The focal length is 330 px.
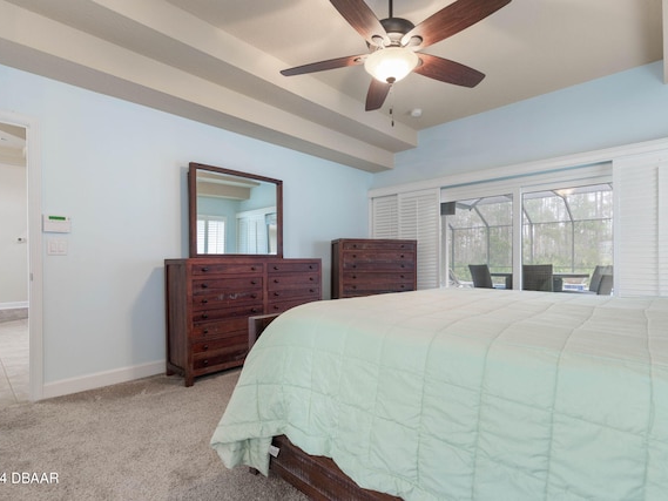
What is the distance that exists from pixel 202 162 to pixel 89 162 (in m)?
0.90

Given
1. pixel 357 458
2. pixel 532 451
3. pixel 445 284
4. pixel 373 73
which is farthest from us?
pixel 445 284

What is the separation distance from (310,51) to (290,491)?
298cm

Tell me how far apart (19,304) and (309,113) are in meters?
5.97

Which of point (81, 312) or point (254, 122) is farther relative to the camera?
point (254, 122)

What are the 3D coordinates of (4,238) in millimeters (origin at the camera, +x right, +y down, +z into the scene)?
(-5517, -196, 5669)

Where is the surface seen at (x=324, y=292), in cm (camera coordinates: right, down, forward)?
(-12, 56, 444)

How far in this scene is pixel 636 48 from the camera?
2673 millimetres

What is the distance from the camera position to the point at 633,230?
9.65 ft

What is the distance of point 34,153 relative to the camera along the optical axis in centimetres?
243

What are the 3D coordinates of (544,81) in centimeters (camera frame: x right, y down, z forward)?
(203, -163, 318)

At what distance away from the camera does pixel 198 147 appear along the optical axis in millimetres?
3250

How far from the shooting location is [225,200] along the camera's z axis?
337cm

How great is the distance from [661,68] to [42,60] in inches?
188

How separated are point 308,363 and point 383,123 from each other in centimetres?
330

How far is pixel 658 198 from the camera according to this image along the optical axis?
282 cm

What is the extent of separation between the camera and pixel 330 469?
4.09 ft

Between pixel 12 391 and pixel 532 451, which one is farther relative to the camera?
pixel 12 391

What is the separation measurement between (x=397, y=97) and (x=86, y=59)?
2.64 meters

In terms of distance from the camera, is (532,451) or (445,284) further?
(445,284)

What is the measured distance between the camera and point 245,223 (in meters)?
3.50

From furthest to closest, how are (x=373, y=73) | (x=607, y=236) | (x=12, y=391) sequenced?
(x=607, y=236) → (x=12, y=391) → (x=373, y=73)

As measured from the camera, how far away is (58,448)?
5.93ft
